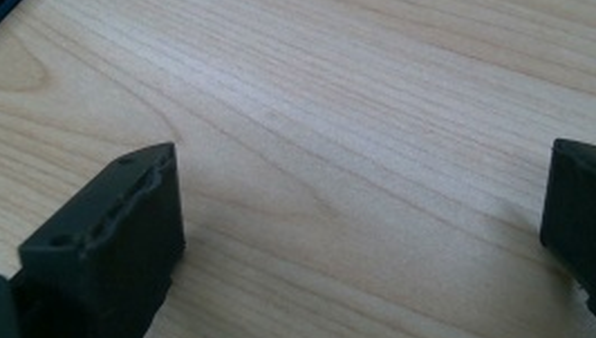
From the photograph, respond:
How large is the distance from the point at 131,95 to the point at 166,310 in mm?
54

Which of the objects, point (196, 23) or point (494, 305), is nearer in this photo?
point (494, 305)

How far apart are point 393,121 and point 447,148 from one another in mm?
14

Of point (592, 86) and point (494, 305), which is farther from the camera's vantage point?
point (592, 86)

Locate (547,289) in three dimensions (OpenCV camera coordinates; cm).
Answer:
(5.1, 2.5, 9.8)

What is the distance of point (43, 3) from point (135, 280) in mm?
103

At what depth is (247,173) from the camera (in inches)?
4.41

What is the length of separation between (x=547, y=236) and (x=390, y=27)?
0.216 feet

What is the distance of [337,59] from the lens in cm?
12.5

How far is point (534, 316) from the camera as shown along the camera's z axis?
0.10 metres

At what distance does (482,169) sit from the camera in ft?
0.36

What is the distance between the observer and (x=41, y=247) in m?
0.06

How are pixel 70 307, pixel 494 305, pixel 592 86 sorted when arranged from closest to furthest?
pixel 70 307 → pixel 494 305 → pixel 592 86

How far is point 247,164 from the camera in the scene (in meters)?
0.11

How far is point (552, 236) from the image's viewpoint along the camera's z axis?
0.314 feet

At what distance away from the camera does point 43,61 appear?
128 mm

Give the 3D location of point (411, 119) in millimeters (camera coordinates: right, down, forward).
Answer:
(28, -12, 116)

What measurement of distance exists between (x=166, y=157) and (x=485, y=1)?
100 mm

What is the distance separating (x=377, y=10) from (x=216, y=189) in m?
0.07

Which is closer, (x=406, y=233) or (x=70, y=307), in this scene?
(x=70, y=307)

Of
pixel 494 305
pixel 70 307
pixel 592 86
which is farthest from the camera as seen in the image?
pixel 592 86

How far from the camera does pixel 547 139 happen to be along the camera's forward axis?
11.3 centimetres

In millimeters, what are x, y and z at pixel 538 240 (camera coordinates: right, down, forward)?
(52, 15, 103)
